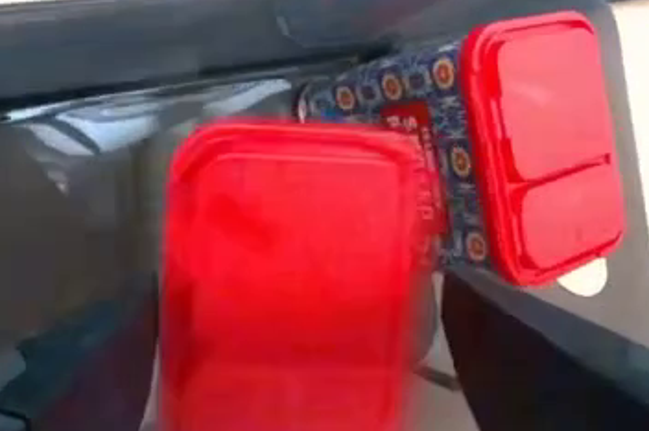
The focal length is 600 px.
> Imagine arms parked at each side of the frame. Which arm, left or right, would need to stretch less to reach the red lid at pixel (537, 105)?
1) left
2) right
2)
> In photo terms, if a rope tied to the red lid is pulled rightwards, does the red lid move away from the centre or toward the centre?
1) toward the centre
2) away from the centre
2)
